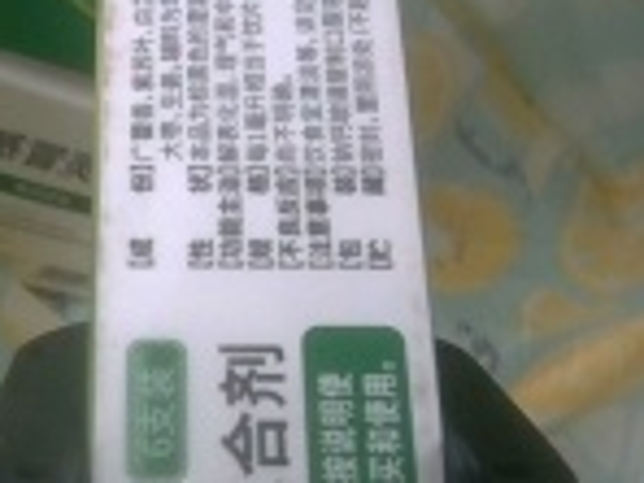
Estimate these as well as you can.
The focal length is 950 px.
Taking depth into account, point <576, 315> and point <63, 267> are 12.9 cm apart.
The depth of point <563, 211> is 27.7 cm.
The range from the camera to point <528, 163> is 28.8 cm.
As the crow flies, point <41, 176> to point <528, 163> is 14.4 cm.
